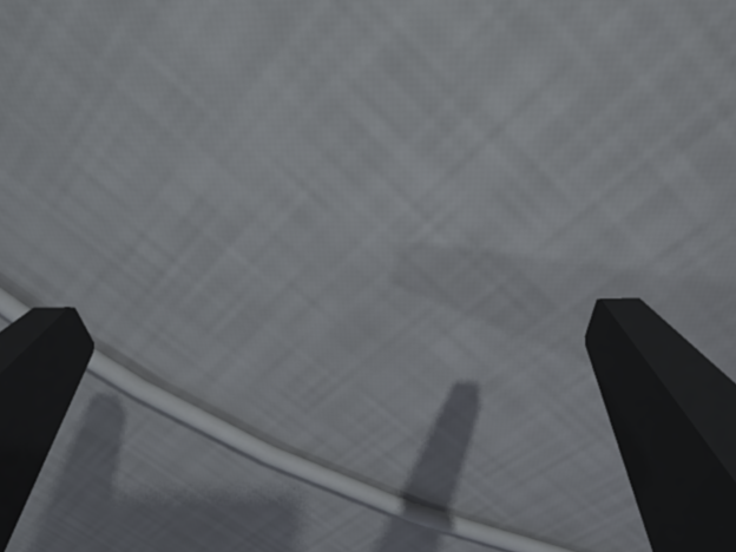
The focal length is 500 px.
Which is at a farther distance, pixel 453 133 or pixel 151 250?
pixel 151 250

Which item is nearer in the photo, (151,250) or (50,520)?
(151,250)

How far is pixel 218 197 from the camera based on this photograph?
12.4 cm

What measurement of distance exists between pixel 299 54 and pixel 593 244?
0.264 feet

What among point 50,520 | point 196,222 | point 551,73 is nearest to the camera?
point 551,73

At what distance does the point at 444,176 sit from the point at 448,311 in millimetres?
37

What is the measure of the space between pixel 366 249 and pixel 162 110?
5.7 cm

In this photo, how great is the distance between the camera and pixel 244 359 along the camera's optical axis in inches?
5.75

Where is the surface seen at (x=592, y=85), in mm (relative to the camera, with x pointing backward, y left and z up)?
(-104, -47, 40)

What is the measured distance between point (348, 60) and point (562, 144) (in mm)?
50

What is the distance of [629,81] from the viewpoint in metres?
0.103

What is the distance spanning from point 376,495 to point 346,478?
11mm

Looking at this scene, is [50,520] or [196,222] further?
[50,520]

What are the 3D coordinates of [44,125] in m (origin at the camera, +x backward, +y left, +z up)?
(-0.120, 0.077, 0.036)

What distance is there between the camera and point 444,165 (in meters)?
0.115

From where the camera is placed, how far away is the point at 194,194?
12.4cm

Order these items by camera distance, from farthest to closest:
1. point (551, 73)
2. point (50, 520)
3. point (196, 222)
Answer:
1. point (50, 520)
2. point (196, 222)
3. point (551, 73)

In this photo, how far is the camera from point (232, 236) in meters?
0.128

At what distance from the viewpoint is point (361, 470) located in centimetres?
16.2

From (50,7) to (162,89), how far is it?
0.027 m

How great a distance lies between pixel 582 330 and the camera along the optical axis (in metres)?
0.131

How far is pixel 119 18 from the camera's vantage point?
108 millimetres

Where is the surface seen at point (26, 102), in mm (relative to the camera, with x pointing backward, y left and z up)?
(-118, 80, 41)
